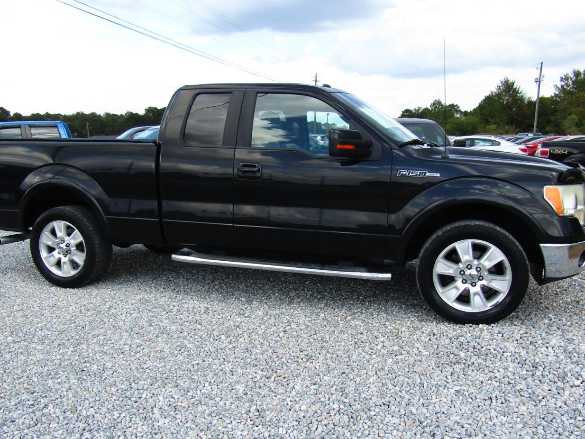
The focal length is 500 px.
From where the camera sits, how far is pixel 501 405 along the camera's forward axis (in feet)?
9.30

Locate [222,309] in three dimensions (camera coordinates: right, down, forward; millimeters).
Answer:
(-616, 789, 4372)

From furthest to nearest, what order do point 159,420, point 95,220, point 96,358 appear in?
point 95,220, point 96,358, point 159,420

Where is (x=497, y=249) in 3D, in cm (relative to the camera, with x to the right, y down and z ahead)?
(155, 23, 379)

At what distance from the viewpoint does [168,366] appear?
332 cm

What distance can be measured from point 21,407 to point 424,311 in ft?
10.0

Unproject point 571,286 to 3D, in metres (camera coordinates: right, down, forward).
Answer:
(2.75, 0.66, 4.92)

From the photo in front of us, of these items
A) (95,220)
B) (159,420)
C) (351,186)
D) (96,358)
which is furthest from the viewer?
(95,220)

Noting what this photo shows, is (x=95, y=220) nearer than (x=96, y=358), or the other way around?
(x=96, y=358)

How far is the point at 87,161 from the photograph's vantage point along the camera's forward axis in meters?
4.78

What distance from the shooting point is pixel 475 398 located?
290cm

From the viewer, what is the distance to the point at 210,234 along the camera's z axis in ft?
14.7

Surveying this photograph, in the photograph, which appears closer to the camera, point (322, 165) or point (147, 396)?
point (147, 396)

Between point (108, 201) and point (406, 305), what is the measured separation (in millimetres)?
2911

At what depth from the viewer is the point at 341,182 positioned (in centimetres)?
408

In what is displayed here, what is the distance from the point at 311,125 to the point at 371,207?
888 millimetres

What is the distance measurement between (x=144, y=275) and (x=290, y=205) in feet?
7.02

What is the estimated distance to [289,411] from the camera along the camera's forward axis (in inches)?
110

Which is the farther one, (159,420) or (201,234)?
(201,234)

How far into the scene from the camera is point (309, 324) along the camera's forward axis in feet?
13.2

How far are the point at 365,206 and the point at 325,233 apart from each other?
0.39 meters

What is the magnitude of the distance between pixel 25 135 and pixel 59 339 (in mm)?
9766

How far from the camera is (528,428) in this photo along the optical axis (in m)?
2.61
